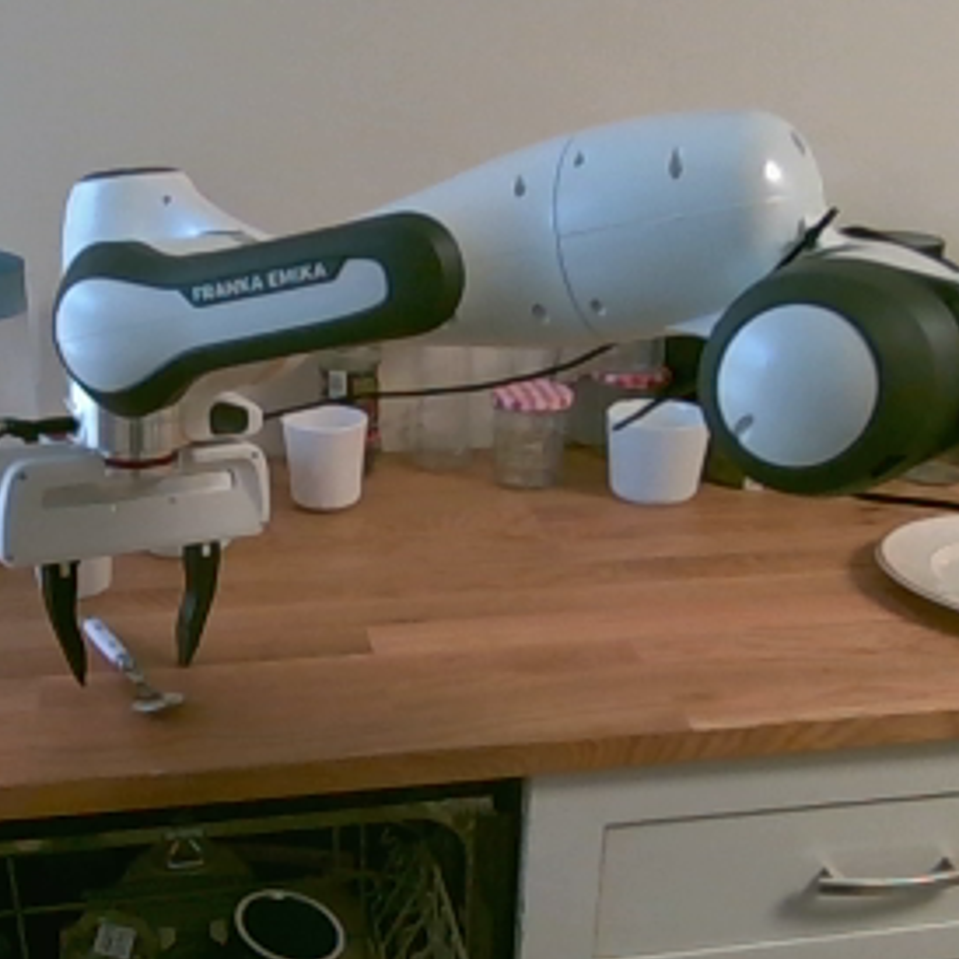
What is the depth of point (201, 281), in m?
0.74
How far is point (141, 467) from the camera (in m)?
0.94
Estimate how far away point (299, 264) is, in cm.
71.5
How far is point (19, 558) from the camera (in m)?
0.93
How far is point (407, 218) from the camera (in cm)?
69.7
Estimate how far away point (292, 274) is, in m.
0.72
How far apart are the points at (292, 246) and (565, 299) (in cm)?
14.3
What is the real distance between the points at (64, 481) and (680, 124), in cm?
46.3
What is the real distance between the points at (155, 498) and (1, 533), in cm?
10.9
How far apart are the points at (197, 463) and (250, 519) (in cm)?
6.3
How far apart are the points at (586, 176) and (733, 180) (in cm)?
7.2
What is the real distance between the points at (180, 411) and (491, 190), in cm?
30.5
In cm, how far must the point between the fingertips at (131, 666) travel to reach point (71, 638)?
6.1
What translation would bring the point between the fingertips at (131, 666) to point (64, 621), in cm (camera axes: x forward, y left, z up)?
-5.3, 3.8, 3.4
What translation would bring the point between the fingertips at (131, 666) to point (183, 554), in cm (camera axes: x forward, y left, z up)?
-1.3, -4.0, 8.2
